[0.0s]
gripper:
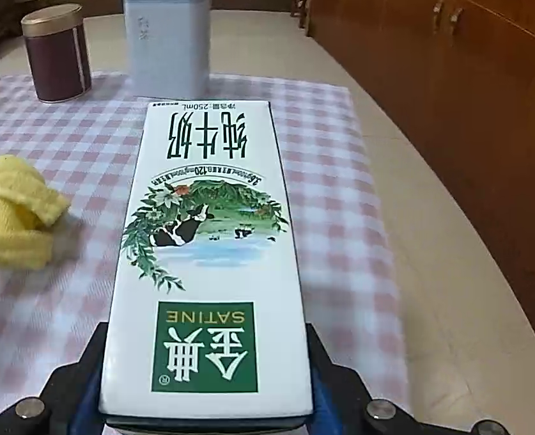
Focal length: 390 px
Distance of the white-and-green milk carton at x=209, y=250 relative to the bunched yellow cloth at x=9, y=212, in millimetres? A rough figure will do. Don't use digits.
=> One hundred sixty millimetres.
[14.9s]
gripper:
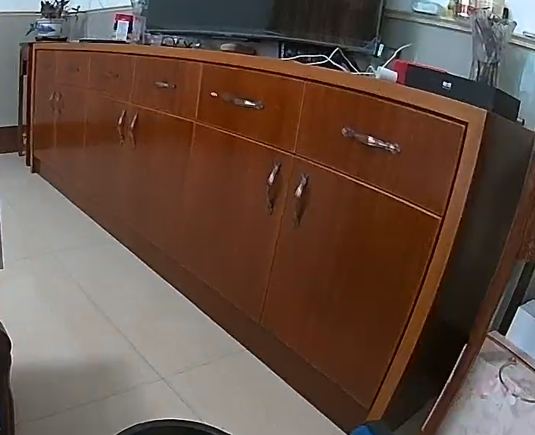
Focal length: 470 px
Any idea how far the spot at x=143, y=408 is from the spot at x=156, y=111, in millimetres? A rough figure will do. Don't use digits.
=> Nine hundred five millimetres.
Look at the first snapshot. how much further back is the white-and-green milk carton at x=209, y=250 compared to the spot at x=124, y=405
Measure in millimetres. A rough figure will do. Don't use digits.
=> Thirty-two millimetres.
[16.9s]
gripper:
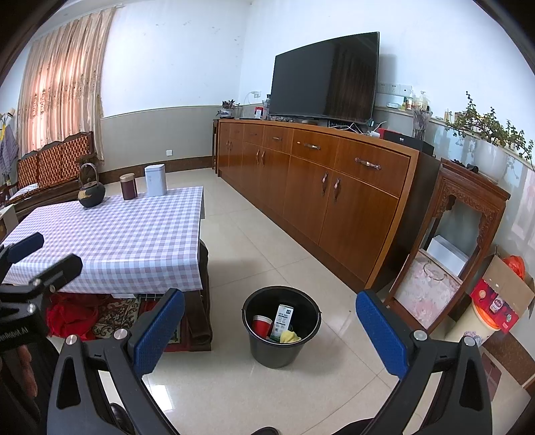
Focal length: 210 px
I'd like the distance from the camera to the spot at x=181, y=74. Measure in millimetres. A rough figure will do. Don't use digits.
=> Two thousand thirty-eight millimetres.
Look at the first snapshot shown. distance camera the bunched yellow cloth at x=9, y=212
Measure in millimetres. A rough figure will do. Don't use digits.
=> One hundred ninety-seven millimetres.
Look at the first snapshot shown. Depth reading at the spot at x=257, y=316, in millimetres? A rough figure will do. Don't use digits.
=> One hundred millimetres.
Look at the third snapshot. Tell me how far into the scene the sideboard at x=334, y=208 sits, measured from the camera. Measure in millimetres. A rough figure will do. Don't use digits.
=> One thousand nine millimetres.
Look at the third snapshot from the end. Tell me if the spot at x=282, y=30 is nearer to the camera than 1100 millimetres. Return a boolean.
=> False
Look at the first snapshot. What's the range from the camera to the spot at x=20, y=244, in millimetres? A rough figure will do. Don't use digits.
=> One hundred ninety-seven millimetres.
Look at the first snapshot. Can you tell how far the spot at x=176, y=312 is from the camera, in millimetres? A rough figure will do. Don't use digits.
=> Ninety-eight millimetres.
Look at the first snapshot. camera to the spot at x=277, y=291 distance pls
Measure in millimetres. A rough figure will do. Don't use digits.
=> One hundred five millimetres.
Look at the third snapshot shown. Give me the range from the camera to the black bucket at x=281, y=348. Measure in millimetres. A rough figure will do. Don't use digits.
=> Five hundred five millimetres.
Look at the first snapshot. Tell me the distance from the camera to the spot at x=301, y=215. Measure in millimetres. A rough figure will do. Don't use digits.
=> Two hundred eighty-two millimetres.
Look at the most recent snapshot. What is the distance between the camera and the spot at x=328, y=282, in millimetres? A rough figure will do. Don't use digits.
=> One thousand fifty-five millimetres.
